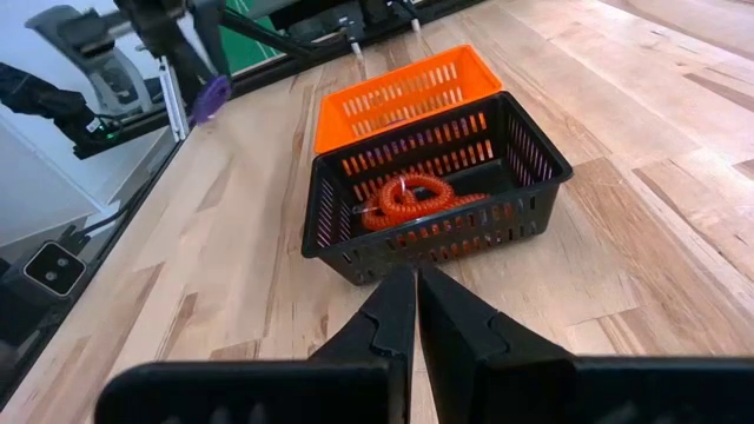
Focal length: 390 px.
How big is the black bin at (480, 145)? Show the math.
Actual span ≈ 15.4 cm
Edge pixels: (303, 237), (556, 150)
Span in pixels = √((556 − 303)² + (237 − 150)²) = 268 px
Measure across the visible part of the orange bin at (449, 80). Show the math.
Actual span ≈ 15.2 cm
Edge pixels: (318, 125), (486, 66)
Span in pixels = √((486 − 318)² + (125 − 66)²) = 178 px
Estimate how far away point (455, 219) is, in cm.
21.1
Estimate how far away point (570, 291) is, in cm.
20.4
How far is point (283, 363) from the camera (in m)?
0.036
